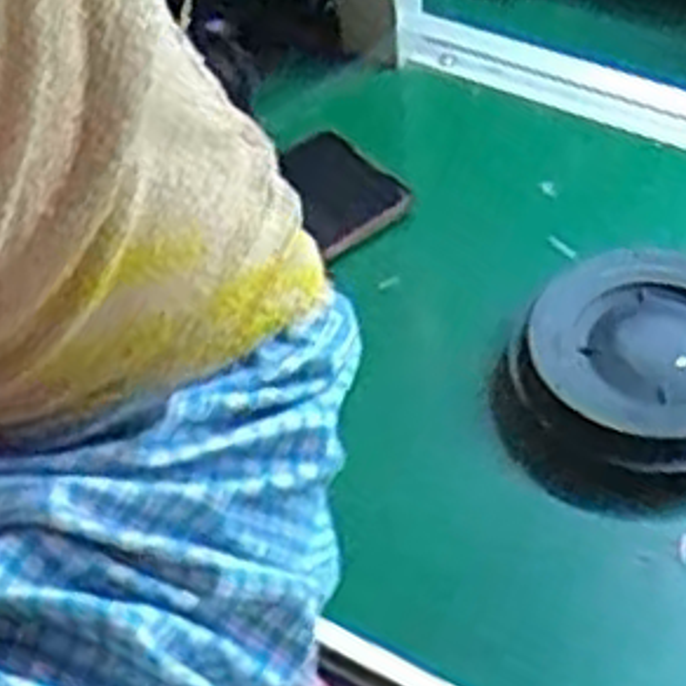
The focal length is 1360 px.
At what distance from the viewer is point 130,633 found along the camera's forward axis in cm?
28.7

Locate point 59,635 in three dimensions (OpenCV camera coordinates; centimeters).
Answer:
(-5.9, 6.1, 29.7)

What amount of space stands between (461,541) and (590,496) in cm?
5.6

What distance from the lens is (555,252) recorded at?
25.95 inches

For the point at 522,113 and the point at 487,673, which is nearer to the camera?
the point at 487,673

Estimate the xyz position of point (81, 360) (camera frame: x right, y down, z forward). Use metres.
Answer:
(-0.057, 0.004, 0.301)

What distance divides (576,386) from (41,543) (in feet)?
1.037

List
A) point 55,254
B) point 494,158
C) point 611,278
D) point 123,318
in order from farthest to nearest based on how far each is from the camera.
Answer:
1. point 494,158
2. point 611,278
3. point 123,318
4. point 55,254

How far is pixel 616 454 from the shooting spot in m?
0.555

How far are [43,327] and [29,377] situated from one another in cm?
1.4

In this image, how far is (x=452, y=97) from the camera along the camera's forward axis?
0.754 m

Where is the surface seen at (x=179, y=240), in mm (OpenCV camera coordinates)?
(-36, -23, 305)

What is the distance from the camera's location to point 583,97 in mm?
728

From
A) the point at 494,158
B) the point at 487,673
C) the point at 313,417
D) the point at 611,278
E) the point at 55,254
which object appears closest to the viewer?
the point at 55,254

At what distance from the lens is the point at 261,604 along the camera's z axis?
312 millimetres

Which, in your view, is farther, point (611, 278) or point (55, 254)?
point (611, 278)

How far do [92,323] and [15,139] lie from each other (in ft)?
0.178

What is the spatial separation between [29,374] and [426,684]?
10.60 inches

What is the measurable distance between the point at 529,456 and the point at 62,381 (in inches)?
12.21

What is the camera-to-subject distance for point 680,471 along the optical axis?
0.553 m

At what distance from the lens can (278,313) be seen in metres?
0.335

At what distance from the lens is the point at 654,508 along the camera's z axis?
1.820ft

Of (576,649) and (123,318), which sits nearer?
(123,318)
